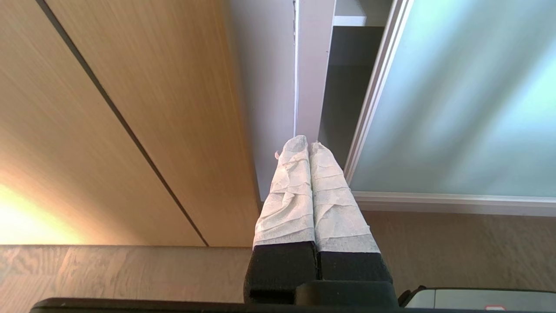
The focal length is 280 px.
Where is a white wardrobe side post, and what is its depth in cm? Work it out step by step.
Position in the image: (311, 78)
Opposite edges: (297, 69), (326, 71)
Size in the image = sqrt((326 - 297)^2 + (71 - 69)^2) = 29 px
Physical size ≈ 4.7 cm
Distance = focal length * physical size / size in the image = 280 * 4.7 / 29 = 45.4 cm
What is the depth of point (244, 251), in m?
0.778
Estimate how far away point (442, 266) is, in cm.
76.9
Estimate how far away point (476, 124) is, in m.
0.576
